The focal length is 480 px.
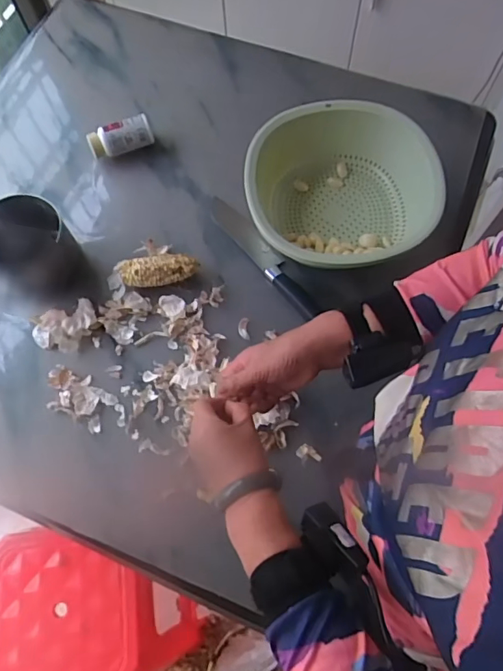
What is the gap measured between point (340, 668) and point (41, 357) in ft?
1.884

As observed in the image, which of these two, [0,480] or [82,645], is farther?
[82,645]

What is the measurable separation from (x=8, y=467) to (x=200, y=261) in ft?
1.331

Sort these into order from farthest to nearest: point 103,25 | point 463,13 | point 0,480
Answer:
point 463,13 → point 103,25 → point 0,480

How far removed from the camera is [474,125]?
87.2 centimetres

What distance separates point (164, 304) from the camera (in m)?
0.737

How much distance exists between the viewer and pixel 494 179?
55.57 inches

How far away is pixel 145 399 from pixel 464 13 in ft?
3.916

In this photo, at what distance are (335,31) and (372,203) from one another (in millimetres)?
833

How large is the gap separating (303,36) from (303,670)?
1.519 metres

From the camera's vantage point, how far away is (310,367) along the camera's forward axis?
1.746 ft

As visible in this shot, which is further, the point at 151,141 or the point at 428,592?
the point at 151,141

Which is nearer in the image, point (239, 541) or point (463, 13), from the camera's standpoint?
point (239, 541)

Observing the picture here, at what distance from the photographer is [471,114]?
0.871 m

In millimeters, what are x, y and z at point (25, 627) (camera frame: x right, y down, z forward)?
(-409, 528, 861)

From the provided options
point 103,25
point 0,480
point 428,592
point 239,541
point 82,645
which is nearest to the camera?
point 428,592

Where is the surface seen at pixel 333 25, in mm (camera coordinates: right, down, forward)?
(229, -863, 1323)

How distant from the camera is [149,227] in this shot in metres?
0.788

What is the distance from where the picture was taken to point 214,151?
0.892 meters

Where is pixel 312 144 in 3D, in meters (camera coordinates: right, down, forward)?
(0.102, -0.317, 0.788)

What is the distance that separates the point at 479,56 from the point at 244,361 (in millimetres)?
1154

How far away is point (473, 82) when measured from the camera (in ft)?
4.147

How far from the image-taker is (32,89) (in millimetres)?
1664
